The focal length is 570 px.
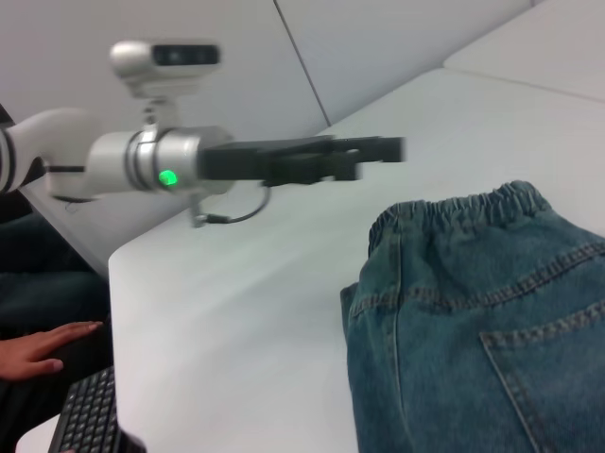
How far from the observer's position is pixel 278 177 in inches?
16.08

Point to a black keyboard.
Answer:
(90, 419)

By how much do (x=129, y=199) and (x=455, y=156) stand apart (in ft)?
1.550

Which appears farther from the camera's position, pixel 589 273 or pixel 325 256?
pixel 325 256

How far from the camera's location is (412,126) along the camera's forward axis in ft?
2.529

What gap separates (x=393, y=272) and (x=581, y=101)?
32.9 cm

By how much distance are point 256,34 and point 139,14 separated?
0.521 feet

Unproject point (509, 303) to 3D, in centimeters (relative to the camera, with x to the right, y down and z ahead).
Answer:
(14.4, 5.4, 41.2)

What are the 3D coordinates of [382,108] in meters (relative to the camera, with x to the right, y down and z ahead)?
(0.112, -0.183, 0.872)

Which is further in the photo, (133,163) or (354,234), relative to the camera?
(354,234)

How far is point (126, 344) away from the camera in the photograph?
2.078ft

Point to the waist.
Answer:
(463, 210)

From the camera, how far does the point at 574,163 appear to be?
54.9 centimetres

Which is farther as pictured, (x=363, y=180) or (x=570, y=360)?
(x=363, y=180)

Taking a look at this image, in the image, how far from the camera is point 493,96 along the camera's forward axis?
73.8cm

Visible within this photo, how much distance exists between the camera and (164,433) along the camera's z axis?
0.488 metres

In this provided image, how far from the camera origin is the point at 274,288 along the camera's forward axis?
0.596m

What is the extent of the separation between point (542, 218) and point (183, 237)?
1.602ft

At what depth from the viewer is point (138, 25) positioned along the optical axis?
0.746m
